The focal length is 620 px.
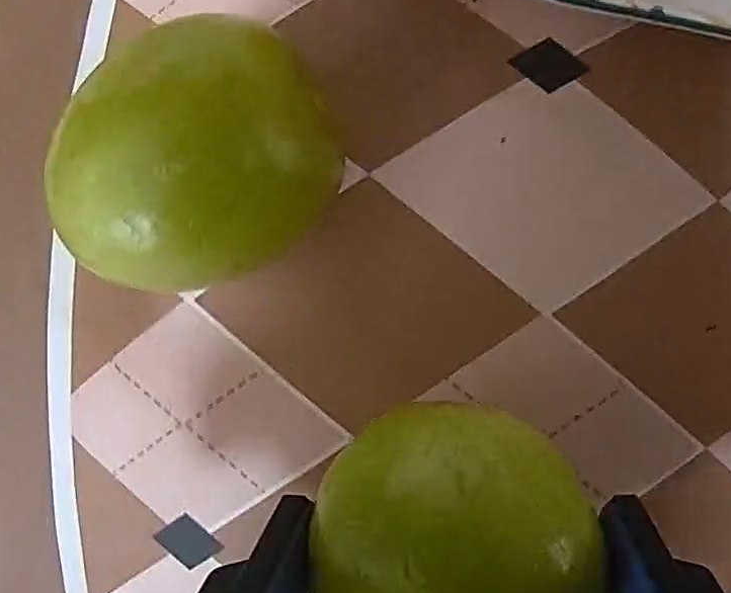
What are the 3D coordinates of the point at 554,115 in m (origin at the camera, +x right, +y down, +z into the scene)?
(0.042, -0.042, 0.134)

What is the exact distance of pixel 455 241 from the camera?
135 mm

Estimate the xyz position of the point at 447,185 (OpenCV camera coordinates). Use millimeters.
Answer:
(18, -25, 136)

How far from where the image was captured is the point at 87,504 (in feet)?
0.48

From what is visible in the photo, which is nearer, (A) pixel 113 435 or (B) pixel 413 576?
(B) pixel 413 576

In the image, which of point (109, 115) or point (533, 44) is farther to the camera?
point (533, 44)

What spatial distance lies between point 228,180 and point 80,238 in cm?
3.0

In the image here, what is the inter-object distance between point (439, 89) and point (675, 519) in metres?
0.12

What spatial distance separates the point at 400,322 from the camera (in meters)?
0.14

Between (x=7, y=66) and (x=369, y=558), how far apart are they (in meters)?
0.17

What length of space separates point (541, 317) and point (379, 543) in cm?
6.6

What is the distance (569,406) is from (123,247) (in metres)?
0.10

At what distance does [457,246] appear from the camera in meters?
0.14

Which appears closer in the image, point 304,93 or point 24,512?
point 304,93

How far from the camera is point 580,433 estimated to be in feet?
0.43

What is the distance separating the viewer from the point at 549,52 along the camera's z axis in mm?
134

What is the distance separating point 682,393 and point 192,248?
109 mm

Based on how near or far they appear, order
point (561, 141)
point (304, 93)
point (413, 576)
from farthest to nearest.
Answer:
point (561, 141) > point (304, 93) > point (413, 576)

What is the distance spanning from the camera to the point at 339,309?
0.454ft

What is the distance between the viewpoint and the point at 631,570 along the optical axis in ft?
0.28

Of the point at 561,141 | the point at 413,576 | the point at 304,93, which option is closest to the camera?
the point at 413,576

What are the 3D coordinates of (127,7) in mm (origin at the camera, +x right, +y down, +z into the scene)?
(-68, -80, 150)

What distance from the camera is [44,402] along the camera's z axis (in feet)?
0.49
